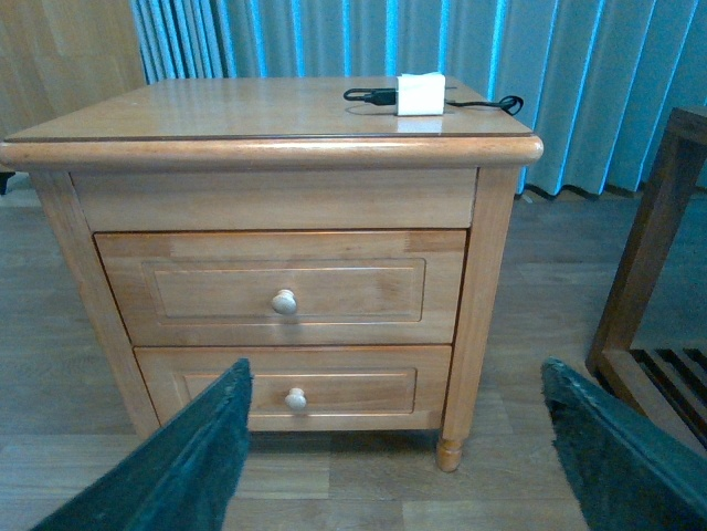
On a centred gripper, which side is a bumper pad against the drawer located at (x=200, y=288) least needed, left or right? right
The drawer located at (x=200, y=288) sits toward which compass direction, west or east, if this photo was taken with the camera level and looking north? west
